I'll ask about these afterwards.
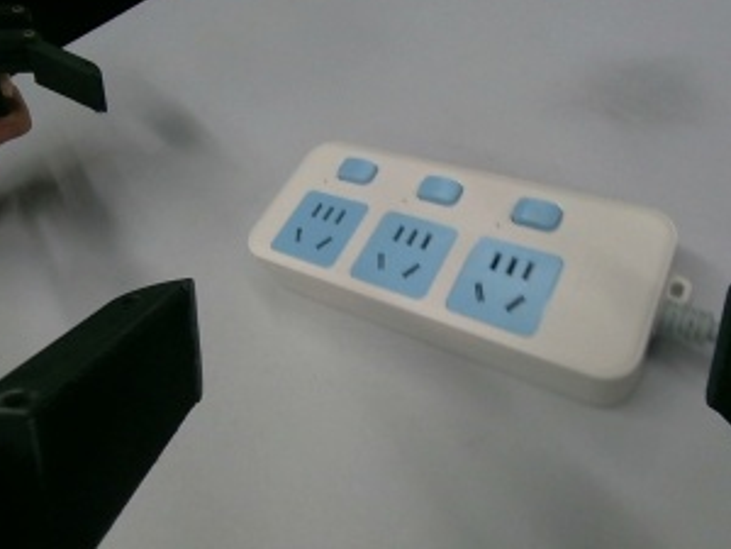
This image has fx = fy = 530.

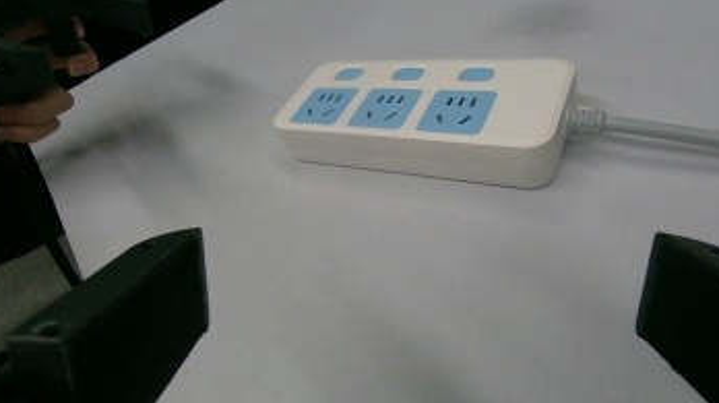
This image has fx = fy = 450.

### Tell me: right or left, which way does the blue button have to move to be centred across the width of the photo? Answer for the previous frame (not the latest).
left

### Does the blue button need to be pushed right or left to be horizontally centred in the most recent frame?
left

